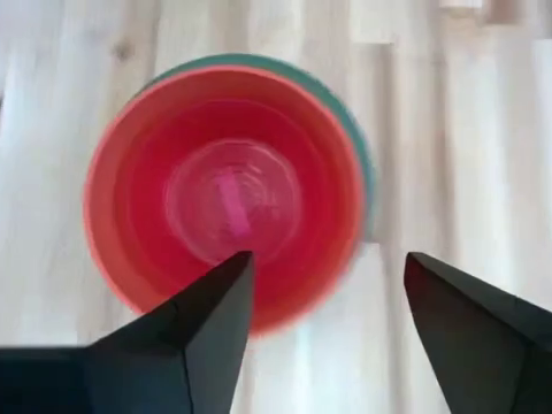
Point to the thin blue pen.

Not in the image

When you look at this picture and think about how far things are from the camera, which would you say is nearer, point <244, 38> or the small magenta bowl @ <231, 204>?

The small magenta bowl @ <231, 204>

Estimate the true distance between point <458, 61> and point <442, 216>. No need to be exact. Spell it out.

One hundred forty-five millimetres

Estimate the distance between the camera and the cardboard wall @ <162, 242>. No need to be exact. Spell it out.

Cardboard wall not found

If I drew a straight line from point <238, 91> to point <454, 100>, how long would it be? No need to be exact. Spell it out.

Two hundred eight millimetres

